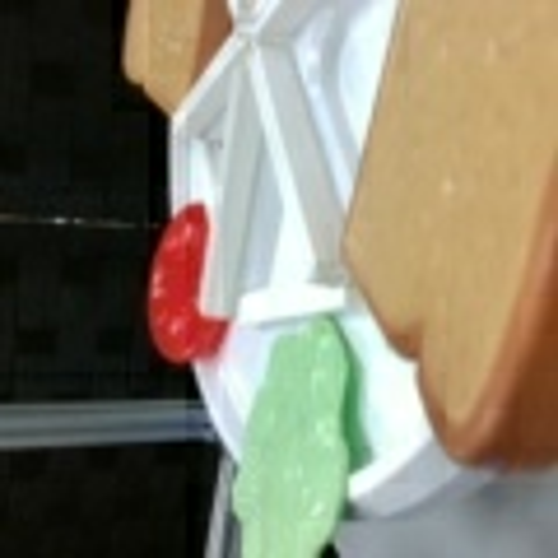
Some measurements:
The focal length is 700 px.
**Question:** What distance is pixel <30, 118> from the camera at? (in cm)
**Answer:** 62

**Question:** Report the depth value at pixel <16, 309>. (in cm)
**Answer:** 68

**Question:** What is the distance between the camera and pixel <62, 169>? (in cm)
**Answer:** 65

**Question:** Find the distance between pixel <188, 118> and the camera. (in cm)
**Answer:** 27

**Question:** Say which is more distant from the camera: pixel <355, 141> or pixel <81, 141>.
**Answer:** pixel <81, 141>

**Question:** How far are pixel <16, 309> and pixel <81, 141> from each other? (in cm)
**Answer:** 18

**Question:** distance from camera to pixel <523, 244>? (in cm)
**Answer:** 8

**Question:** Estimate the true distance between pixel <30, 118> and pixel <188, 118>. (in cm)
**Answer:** 42

